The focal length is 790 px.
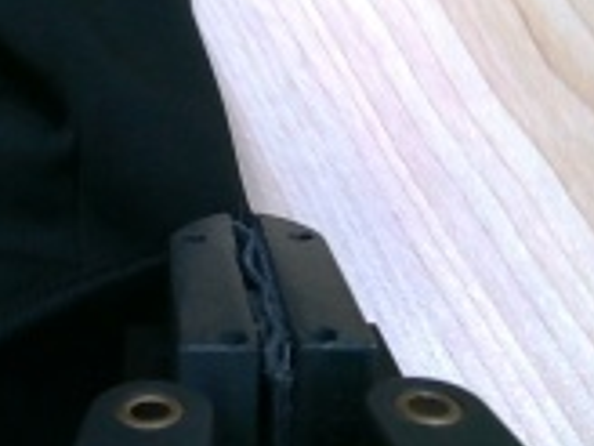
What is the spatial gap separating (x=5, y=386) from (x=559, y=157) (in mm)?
126

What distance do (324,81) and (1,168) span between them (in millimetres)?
76

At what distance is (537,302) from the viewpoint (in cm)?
17.0

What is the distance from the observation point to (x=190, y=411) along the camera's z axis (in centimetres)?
7.0

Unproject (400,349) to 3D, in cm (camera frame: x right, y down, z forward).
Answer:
(1.9, 2.5, 15.9)

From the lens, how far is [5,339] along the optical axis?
10.8cm

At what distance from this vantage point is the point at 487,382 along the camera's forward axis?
162 millimetres

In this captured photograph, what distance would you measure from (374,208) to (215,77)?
4.2 cm

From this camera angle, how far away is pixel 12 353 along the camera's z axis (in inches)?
4.38

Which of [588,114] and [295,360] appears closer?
[295,360]

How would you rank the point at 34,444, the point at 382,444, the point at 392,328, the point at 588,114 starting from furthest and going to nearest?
1. the point at 588,114
2. the point at 392,328
3. the point at 34,444
4. the point at 382,444

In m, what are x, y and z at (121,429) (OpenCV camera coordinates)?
(-0.015, 0.018, 0.066)

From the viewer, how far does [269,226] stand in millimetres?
107

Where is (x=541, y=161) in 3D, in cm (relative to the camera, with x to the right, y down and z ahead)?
(5.1, -1.3, 17.8)

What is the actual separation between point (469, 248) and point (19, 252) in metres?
0.09

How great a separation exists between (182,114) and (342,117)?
4.7cm

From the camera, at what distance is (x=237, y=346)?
78mm

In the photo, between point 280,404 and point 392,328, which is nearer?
point 280,404

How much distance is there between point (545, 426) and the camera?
0.16 m

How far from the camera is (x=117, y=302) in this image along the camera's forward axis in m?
0.12

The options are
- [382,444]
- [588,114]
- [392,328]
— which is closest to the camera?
[382,444]

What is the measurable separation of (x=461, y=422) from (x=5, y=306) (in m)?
0.07

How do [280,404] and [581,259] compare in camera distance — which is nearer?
[280,404]
